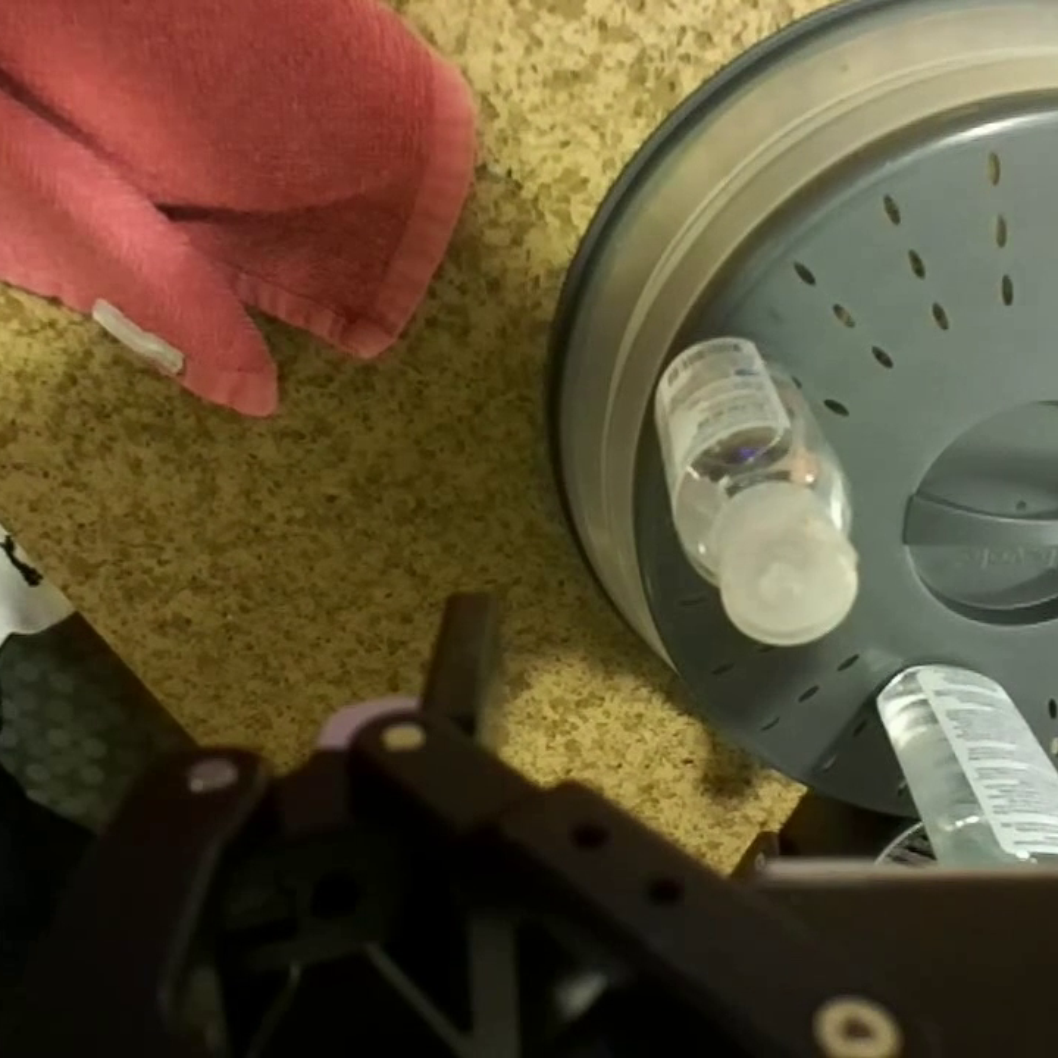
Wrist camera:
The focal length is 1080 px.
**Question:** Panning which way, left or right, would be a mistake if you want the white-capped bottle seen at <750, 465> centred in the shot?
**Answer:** left

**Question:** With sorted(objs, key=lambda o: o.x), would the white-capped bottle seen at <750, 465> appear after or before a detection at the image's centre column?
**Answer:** after

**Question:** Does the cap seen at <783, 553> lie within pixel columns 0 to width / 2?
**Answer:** no

